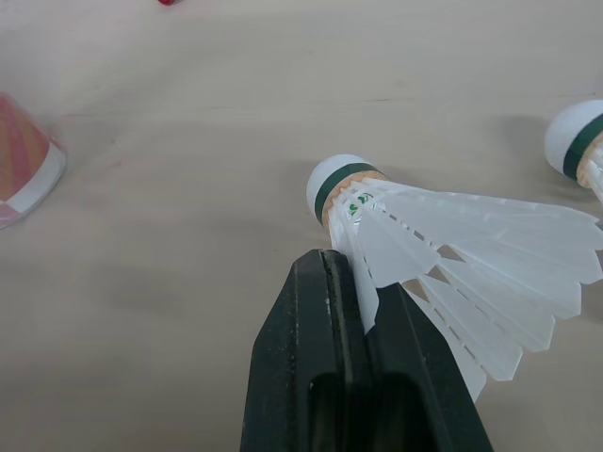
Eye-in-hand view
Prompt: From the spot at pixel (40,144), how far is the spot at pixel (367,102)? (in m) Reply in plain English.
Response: As the crow flies, the spot at pixel (40,144) to the spot at pixel (367,102) is 0.155 m.

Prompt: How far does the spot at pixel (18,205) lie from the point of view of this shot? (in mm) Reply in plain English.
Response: Seen from the camera, the spot at pixel (18,205) lies at a depth of 169 mm.

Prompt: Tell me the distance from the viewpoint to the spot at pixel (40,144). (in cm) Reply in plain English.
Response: From where the picture was taken, the spot at pixel (40,144) is about 17.1 cm away.

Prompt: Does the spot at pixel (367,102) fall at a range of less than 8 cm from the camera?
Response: No

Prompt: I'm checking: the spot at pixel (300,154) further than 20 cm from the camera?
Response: No

